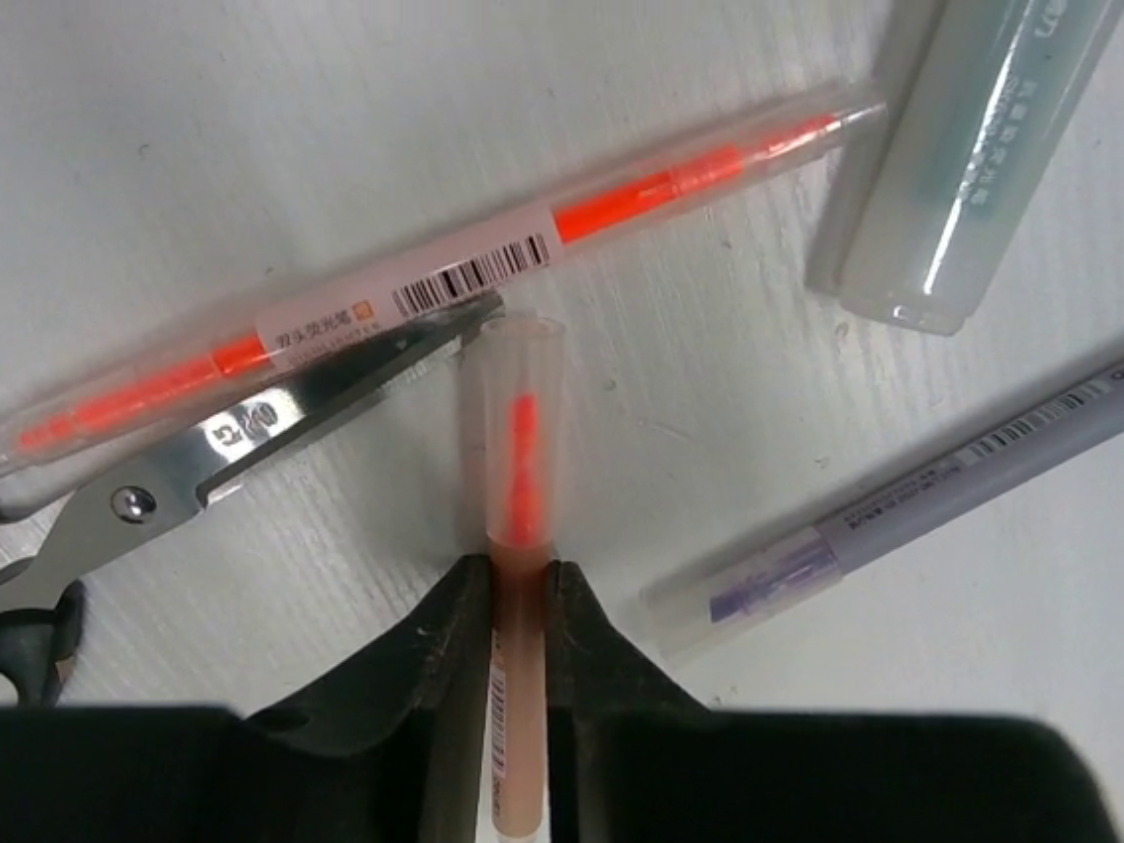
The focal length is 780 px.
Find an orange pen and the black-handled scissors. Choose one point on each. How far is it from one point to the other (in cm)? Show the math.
Orange pen: pixel (678, 177), depth ≈ 11.9 cm
Black-handled scissors: pixel (12, 623), depth ≈ 13.6 cm
Offset across the image ≈ 13.6 cm
Depth offset = 13.6 - 11.9 = 1.7 cm
Distance = √(offset across the image² + depth offset²) = √(13.6² + 1.7²) = 13.7 cm
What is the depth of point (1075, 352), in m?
0.143
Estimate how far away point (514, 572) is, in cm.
14.4
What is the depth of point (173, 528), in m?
0.138
